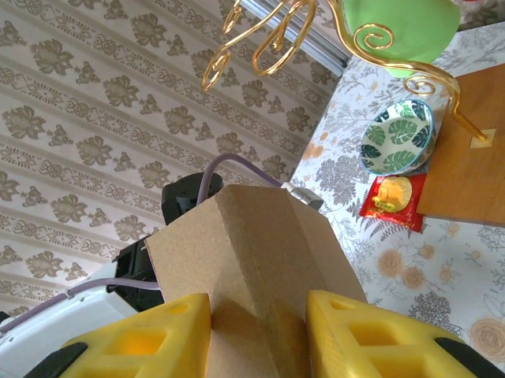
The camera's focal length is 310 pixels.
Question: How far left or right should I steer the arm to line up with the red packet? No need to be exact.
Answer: right by 21 centimeters

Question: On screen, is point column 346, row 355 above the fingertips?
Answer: no

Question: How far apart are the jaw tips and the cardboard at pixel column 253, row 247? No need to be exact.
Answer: 2 centimeters

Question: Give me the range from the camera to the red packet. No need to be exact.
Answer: 46 centimeters

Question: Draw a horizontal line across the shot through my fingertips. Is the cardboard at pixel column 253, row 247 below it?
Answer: no

